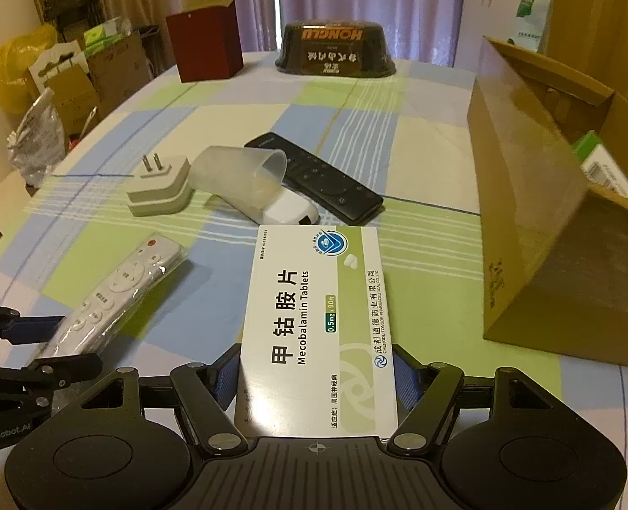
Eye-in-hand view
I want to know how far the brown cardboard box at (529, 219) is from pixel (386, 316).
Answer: About 9.8 cm
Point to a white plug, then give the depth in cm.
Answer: (159, 191), 25.7 cm
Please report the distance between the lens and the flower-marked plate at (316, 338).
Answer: I can't see the flower-marked plate here.
